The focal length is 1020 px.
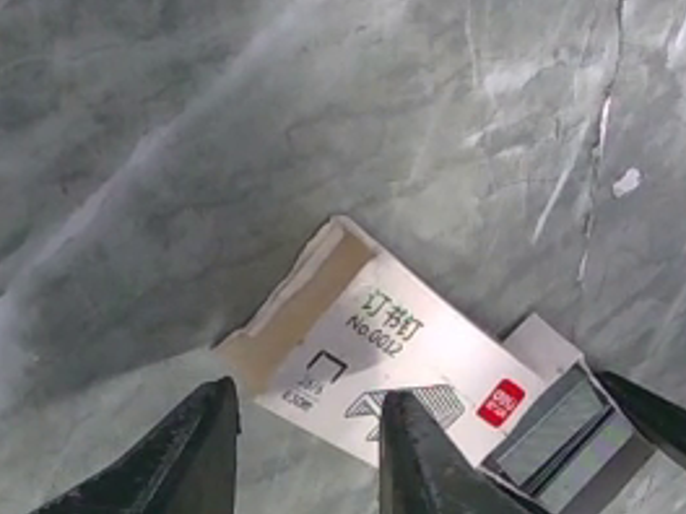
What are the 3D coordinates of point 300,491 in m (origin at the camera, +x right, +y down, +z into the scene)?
(-0.008, 0.045, 0.193)

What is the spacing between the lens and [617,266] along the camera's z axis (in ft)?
0.684

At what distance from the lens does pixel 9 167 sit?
13.2cm

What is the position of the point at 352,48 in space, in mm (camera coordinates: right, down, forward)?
(1, -30, 149)

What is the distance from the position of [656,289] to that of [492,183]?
62 mm

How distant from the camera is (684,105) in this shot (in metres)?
0.194

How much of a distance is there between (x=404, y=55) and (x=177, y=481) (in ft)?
0.258

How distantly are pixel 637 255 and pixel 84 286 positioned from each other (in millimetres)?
117

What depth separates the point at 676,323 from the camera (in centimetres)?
23.1

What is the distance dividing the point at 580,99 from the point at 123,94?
0.083 meters

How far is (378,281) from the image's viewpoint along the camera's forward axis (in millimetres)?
153

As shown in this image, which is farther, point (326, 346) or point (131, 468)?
point (326, 346)

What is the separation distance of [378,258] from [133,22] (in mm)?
48

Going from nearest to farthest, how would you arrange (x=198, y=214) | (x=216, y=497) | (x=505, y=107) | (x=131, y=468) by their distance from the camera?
1. (x=131, y=468)
2. (x=216, y=497)
3. (x=198, y=214)
4. (x=505, y=107)

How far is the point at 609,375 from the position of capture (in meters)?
0.218

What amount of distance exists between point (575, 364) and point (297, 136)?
9.0 cm

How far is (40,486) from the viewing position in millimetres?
160

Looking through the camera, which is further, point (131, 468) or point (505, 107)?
point (505, 107)

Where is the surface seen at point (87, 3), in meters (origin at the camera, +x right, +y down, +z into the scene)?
(-0.032, -0.031, 0.126)

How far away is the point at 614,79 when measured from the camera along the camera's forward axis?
0.181 m

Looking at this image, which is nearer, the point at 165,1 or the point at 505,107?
the point at 165,1

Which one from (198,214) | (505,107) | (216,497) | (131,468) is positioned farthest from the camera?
(505,107)

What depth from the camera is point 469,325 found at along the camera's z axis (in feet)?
0.548
